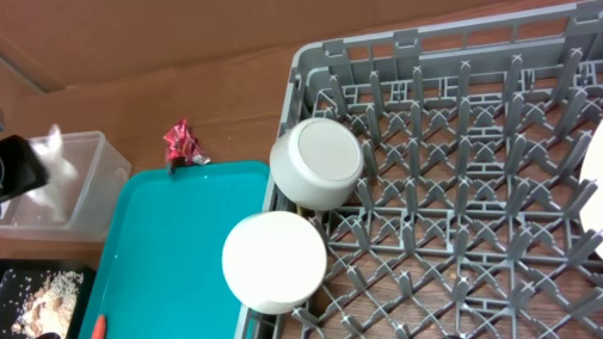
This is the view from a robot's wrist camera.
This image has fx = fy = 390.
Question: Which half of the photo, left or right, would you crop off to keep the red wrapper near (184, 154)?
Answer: Right.

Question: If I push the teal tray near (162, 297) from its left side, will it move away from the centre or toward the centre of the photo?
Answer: Toward the centre.

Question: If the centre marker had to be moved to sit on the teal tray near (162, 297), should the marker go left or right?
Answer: Left.

